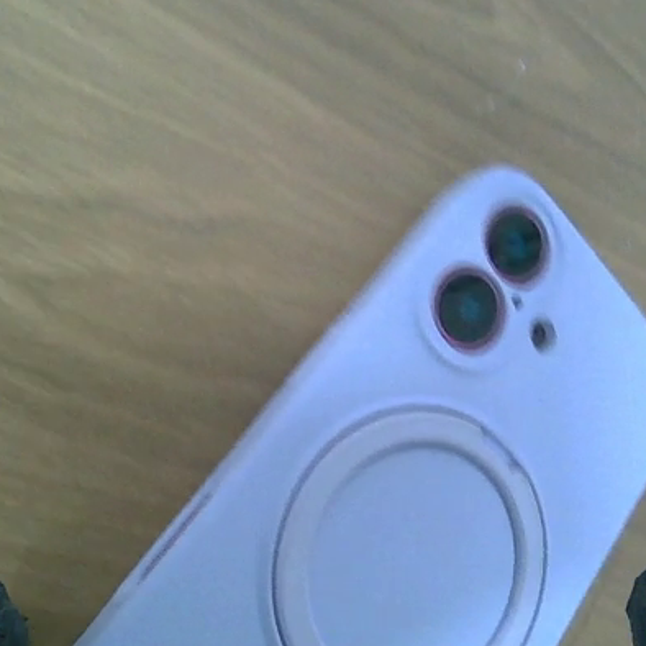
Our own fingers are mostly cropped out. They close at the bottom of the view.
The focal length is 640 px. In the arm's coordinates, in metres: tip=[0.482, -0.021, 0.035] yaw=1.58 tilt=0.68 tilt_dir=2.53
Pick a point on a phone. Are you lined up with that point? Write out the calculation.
Phone: at (350, 614)
Where the gripper would land if lowered vertically: (302, 601)
Gap right in the image ≈ 0.009 m
Gap up in the image ≈ -0.003 m
Image right, in the arm's axes = (cos(yaw), sin(yaw)) = (cos(1.58), sin(1.58)) = (-0.009, 1.000)
Image up, in the arm's axes = (-sin(yaw), cos(yaw)) = (-1.000, -0.009)
Move = gap right × image right + gap up × image up = 0.009 × (-0.009, 1.000) + (-0.003) × (-1.000, -0.009) = (0.003, 0.009) m
Goal = tip + move = (0.482, -0.021) + (0.003, 0.009) = (0.485, -0.012) m
Distance to move = √(0.003² + 0.009²) = 0.009 m
Lined up (within 0.02 m)? 0.009 < 0.02, so yes
